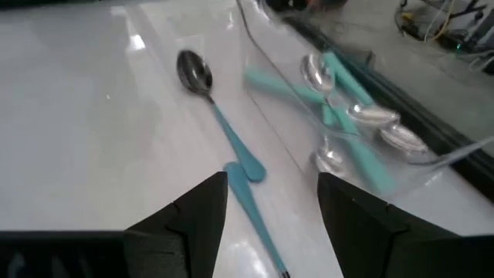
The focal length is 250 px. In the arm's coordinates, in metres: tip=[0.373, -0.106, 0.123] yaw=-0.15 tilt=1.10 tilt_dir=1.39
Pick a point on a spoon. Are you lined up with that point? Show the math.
Spoon: pixel (209, 101)
Spot straight below the gripper: (252, 267)
Error right in the picture ≈ -0.053 m
Error up in the picture ≈ 0.192 m
Picture right, in the arm's axes = (cos(yaw), sin(yaw)) = (cos(-0.15), sin(-0.15)) = (0.989, -0.149)
Picture up, in the arm's axes = (-sin(yaw), cos(yaw)) = (0.149, 0.989)
Move = error right · picture right + error up · picture up = -0.053 · (0.989, -0.149) + 0.192 · (0.149, 0.989) = (-0.024, 0.198) m
Target = tip + move = (0.373, -0.106) + (-0.024, 0.198) = (0.349, 0.092) m
Distance to move = √((-0.024)² + 0.198²) = 0.199 m
Lined up (within 0.02 m)? 0.199 ≥ 0.02, so no
